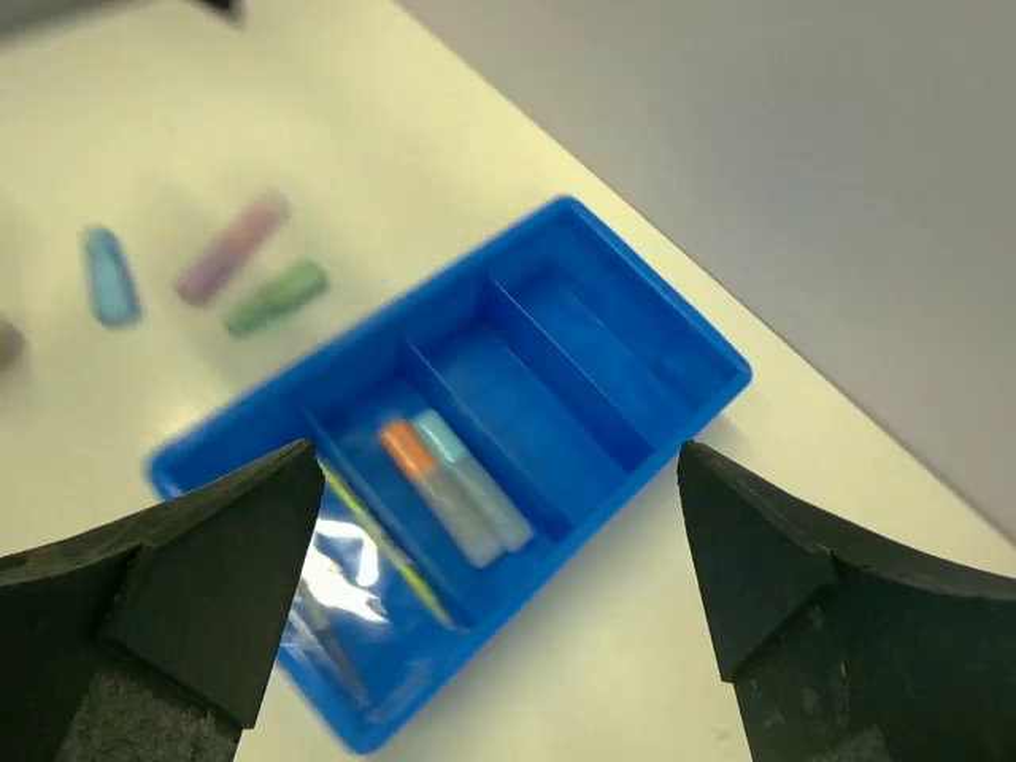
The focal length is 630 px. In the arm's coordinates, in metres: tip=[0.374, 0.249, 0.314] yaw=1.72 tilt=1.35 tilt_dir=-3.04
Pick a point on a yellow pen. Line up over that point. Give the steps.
Yellow pen: pixel (337, 480)
Where the gripper would land: (427, 607)
Gap right in the image ≈ -0.067 m
Gap up in the image ≈ 0.080 m
Image right, in the arm's axes = (cos(yaw), sin(yaw)) = (cos(1.72), sin(1.72)) = (-0.149, 0.989)
Image up, in the arm's axes = (-sin(yaw), cos(yaw)) = (-0.989, -0.149)
Move = gap right · image right + gap up · image up = -0.067 · (-0.149, 0.989) + 0.080 · (-0.989, -0.149) = (-0.069, -0.078) m
Target = tip + move = (0.374, 0.249) + (-0.069, -0.078) = (0.305, 0.171) m
Distance to move = √((-0.069)² + (-0.078)²) = 0.104 m
Already lined up (within 0.02 m)? 0.104 ≥ 0.02, so no
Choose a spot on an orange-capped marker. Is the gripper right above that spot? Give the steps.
Orange-capped marker: pixel (435, 484)
Where the gripper would land: (427, 607)
Gap right in the image ≈ 0.000 m
Gap up in the image ≈ 0.078 m
Image right, in the arm's axes = (cos(yaw), sin(yaw)) = (cos(1.72), sin(1.72)) = (-0.149, 0.989)
Image up, in the arm's axes = (-sin(yaw), cos(yaw)) = (-0.989, -0.149)
Move = gap right · image right + gap up · image up = 0.000 · (-0.149, 0.989) + 0.078 · (-0.989, -0.149) = (-0.077, -0.012) m
Target = tip + move = (0.374, 0.249) + (-0.077, -0.012) = (0.297, 0.237) m
Distance to move = √((-0.077)² + (-0.012)²) = 0.078 m
Lined up (within 0.02 m)? 0.078 ≥ 0.02, so no
